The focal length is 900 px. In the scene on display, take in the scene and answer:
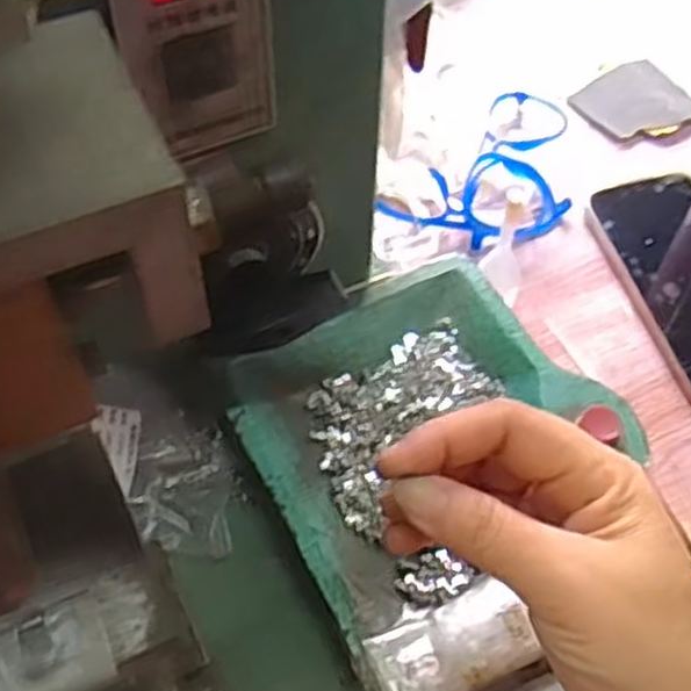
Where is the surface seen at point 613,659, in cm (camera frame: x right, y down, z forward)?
(7.9, 9.2, 26.6)

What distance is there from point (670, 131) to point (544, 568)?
429mm

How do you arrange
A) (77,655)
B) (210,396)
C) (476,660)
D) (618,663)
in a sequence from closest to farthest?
(77,655), (618,663), (476,660), (210,396)

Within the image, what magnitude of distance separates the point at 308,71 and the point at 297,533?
187 millimetres

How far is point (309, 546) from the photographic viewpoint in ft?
1.226

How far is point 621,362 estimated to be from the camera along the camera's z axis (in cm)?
51.1

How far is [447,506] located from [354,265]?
0.186m

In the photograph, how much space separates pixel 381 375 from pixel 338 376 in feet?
0.068

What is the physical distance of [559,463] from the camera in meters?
0.290

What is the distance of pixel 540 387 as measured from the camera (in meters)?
0.422

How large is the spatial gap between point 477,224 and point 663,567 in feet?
1.018

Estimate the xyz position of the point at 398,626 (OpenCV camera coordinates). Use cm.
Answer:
(2.1, 11.2, 36.0)

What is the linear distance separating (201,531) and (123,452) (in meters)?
0.051

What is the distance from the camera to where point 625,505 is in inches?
11.19

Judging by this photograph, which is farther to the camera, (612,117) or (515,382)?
(612,117)

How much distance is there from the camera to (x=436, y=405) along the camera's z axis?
420 mm

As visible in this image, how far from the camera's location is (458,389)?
427 mm

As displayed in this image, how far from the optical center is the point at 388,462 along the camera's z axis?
28.7 centimetres

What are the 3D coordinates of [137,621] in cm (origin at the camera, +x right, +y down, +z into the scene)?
(-5.7, 7.6, 24.7)

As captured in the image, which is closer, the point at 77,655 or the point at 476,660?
the point at 77,655

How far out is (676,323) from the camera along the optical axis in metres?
0.519

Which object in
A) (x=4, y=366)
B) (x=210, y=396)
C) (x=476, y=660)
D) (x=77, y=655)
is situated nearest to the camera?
(x=4, y=366)

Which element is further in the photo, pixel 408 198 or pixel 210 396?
pixel 408 198
